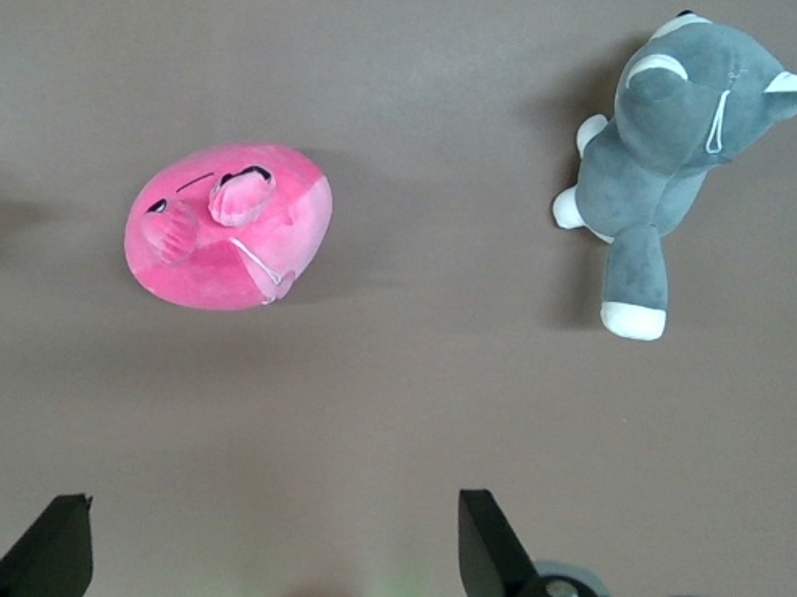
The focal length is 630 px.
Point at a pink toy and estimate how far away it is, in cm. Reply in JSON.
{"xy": [228, 225], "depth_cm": 46.2}
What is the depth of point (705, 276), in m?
0.635
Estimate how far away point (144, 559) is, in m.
0.726
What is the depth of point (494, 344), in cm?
65.9
